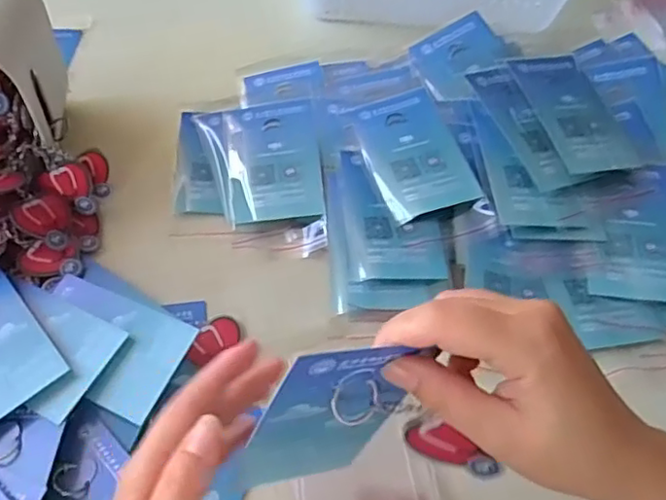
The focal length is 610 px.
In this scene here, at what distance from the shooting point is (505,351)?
249mm

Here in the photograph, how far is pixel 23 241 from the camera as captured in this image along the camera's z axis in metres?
0.502

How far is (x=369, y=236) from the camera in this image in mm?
514

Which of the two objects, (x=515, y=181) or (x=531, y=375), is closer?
(x=531, y=375)

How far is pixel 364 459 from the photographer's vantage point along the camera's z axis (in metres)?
0.421

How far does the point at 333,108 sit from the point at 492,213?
0.606 feet

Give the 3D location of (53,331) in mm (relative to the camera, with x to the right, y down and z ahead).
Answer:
(-213, 62, 451)

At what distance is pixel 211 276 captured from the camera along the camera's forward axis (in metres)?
0.515

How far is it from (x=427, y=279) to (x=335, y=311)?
0.258ft

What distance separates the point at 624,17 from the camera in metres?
0.748

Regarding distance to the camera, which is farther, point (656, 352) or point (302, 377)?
point (656, 352)

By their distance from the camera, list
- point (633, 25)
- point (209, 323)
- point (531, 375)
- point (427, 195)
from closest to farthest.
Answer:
point (531, 375) < point (209, 323) < point (427, 195) < point (633, 25)

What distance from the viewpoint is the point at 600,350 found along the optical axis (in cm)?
49.7

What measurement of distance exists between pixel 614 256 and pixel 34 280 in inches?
19.13

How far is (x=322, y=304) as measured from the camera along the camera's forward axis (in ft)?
1.644

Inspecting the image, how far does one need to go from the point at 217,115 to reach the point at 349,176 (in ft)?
0.536

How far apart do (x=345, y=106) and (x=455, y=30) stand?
0.142m

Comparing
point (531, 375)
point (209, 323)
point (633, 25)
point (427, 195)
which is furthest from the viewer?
point (633, 25)

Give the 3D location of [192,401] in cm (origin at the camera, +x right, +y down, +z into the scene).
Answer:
(-6.8, 7.3, 28.8)

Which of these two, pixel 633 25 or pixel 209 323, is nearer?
pixel 209 323

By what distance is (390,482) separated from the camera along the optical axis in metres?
0.416

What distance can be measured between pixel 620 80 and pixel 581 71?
36 mm

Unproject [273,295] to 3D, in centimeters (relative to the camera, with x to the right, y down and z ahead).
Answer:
(-5.0, 3.8, 50.9)
